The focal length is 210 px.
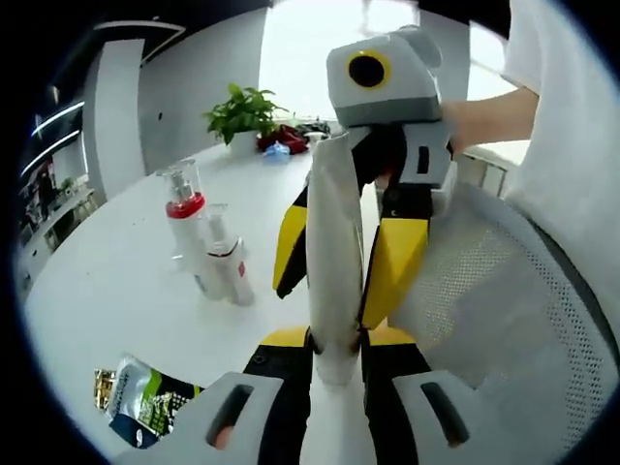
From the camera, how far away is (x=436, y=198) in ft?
0.308

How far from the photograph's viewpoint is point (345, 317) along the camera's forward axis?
88 mm

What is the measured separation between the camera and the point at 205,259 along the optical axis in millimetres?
190

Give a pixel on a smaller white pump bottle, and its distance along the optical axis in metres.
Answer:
[226,261], 0.178 metres

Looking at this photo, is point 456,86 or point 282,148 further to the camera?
point 456,86

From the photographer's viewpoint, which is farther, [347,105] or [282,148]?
[282,148]

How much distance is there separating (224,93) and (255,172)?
2076 millimetres

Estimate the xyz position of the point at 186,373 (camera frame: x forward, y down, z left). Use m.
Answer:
(0.138, 0.139, 0.149)

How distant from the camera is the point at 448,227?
0.218 metres

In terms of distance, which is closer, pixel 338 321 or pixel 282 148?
pixel 338 321

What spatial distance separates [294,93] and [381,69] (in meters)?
2.281

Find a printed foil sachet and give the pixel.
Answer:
(140,399)

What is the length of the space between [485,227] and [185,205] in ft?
1.007

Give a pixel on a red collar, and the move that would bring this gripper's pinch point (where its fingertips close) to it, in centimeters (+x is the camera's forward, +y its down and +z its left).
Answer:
(184, 208), offset (3.3, -7.9, 13.6)

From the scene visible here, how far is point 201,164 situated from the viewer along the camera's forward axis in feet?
2.673

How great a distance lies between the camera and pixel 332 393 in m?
0.148

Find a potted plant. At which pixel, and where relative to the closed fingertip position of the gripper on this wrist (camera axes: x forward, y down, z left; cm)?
(242,113), offset (56.4, -57.5, 36.6)

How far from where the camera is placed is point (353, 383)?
0.515ft

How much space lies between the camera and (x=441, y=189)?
3.64 inches

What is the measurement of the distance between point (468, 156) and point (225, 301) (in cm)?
239.7

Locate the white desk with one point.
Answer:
[117,280]

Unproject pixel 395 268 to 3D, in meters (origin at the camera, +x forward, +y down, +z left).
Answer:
(0.081, 0.012, -0.027)
